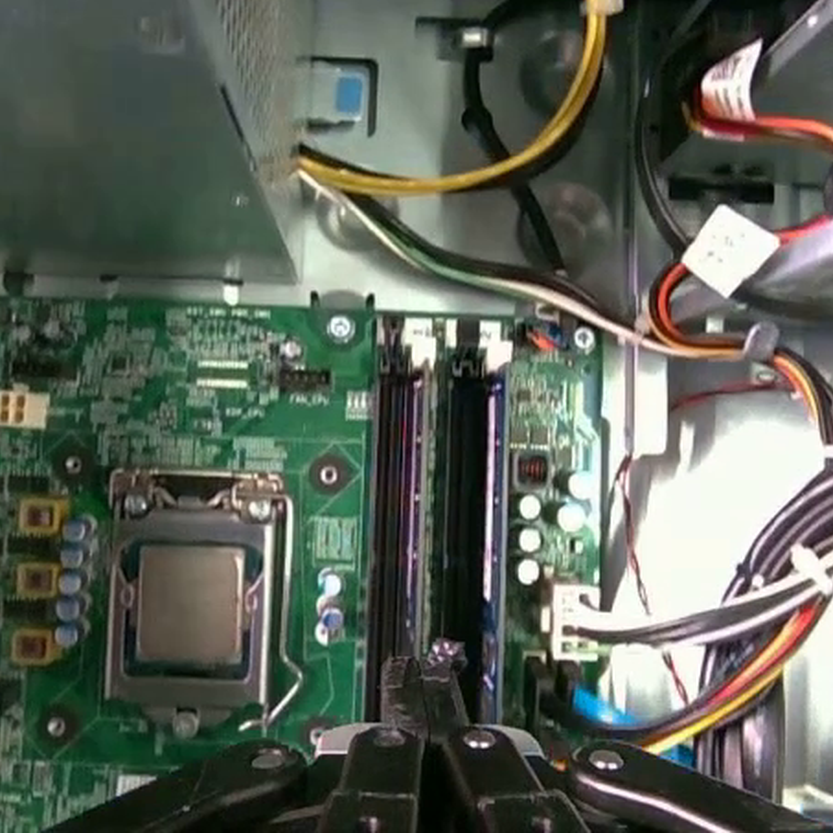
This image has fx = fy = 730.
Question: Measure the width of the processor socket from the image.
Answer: 4.7 centimeters

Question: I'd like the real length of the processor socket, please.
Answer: 6.7 centimeters

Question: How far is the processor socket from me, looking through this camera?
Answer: 20.5 centimeters

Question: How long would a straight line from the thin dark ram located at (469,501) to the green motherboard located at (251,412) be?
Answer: 6.9 centimeters

